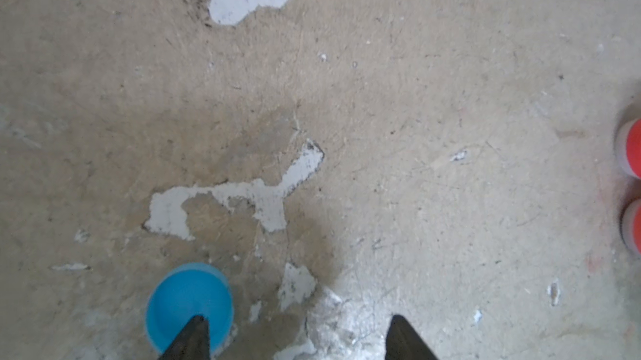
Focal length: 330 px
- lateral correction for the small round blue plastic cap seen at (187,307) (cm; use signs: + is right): -3.4
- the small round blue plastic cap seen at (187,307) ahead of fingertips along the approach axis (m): 0.006
